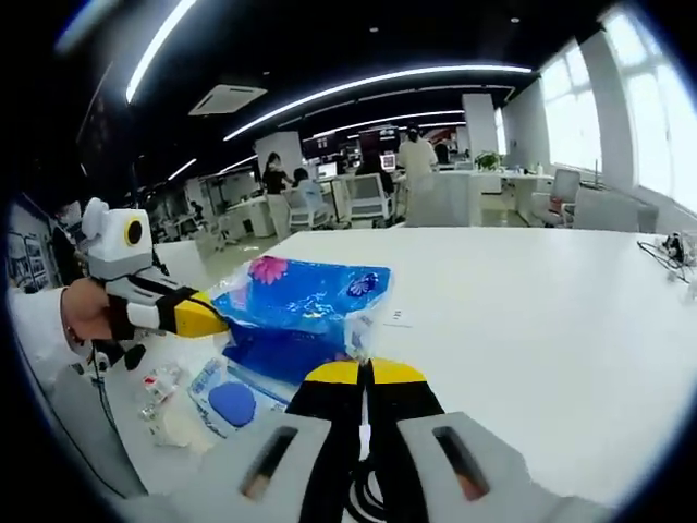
If I'm looking through this camera, how far away is point (359, 242), in meters? Answer: The photo places point (359, 242) at a depth of 0.93 m.
Order point (260, 125) and point (212, 381) by distance to the camera: which is closest? Answer: Of point (260, 125) and point (212, 381), the one in front from the camera's view is point (212, 381).
Find the depth of point (230, 269). Answer in meters. Answer: Measured from the camera, point (230, 269) is 2.97 m away.
Give me the range from the camera to point (256, 221). Answer in meters. Answer: From the lens, point (256, 221) is about 4.23 m away.
Depth to point (243, 102), please. Answer in meters. Answer: The camera sees point (243, 102) at a depth of 2.64 m.
Say the depth of point (390, 255). Answer in meters. Answer: From the viewpoint of this photo, point (390, 255) is 0.76 m away.
